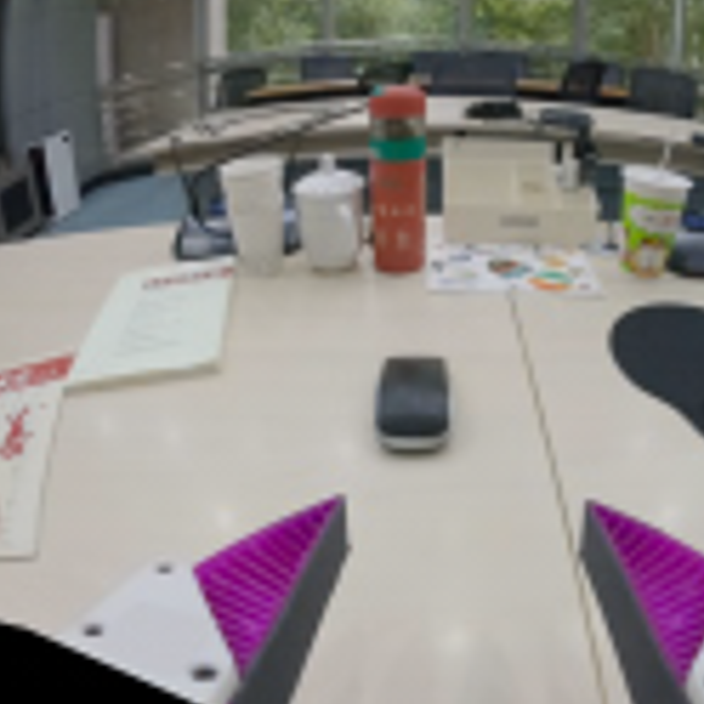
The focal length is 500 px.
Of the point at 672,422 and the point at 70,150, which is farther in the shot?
the point at 70,150

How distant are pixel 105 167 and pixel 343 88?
305.4 cm

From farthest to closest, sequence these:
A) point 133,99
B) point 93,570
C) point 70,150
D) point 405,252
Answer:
point 133,99, point 70,150, point 405,252, point 93,570

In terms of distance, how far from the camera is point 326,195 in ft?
1.80

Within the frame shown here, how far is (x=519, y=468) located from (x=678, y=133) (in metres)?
1.96

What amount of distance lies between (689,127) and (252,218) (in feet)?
7.32

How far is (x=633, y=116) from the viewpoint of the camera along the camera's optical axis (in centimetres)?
188.4

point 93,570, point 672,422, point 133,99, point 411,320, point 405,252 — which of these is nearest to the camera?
point 93,570

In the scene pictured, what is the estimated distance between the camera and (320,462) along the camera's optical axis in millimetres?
362

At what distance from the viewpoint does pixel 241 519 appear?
323mm

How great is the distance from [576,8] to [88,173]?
5.46m

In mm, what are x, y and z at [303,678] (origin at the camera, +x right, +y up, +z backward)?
(-37, -175, -225)

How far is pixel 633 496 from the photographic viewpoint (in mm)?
294

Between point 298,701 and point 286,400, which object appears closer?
point 298,701

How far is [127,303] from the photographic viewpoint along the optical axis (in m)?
0.58

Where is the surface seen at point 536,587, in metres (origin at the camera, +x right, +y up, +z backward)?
(0.100, -0.141, -0.254)

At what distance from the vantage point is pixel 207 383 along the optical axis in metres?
0.45

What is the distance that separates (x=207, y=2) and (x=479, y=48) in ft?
9.88

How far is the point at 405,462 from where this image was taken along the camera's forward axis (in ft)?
1.16

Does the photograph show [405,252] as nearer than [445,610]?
No

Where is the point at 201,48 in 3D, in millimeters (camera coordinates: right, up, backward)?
(-1784, 3091, -4360)

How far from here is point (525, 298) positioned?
534 mm

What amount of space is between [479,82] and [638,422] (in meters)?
2.66
